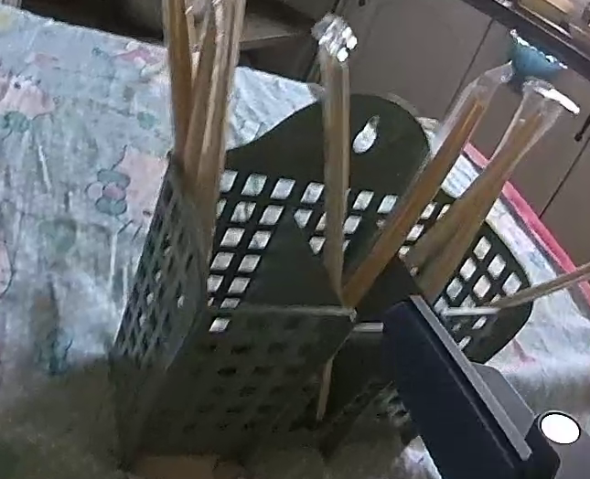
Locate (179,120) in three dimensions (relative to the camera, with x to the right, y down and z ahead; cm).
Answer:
(-4.2, -4.4, 20.3)

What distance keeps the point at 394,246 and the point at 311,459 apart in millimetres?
115

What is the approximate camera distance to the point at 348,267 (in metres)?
0.280

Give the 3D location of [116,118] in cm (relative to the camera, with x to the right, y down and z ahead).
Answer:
(-14.6, -10.0, 44.2)

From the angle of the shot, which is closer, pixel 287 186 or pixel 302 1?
pixel 287 186

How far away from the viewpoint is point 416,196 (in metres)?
0.259

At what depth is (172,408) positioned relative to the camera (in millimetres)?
213

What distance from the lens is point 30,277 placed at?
27.9cm

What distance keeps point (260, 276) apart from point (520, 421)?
194 mm

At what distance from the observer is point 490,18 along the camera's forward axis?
4.684ft

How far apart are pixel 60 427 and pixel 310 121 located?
171 millimetres

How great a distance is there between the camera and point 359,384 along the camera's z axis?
25.4 cm

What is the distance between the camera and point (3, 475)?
19.5cm

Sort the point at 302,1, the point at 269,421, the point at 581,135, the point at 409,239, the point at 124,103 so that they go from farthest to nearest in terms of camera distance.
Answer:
the point at 302,1 → the point at 581,135 → the point at 124,103 → the point at 409,239 → the point at 269,421

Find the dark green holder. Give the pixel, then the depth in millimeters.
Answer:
(238, 307), 185 millimeters

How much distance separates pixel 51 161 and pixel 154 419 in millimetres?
225

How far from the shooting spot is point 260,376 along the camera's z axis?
21.6 centimetres

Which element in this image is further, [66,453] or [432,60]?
[432,60]
